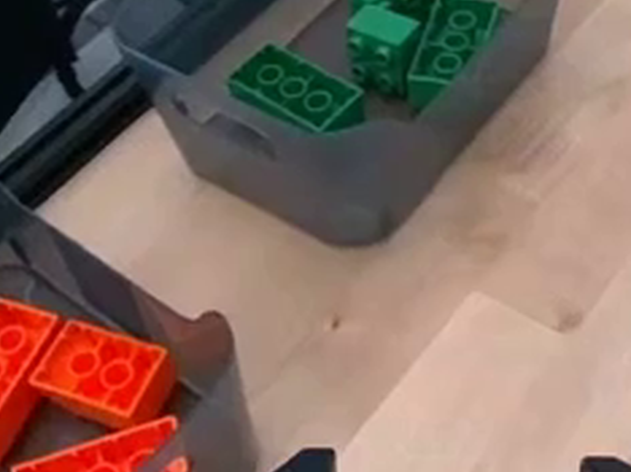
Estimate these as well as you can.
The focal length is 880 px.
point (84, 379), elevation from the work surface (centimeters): 2.6
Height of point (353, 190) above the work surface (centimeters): 3.8
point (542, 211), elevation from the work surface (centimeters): 0.0
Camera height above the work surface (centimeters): 31.5
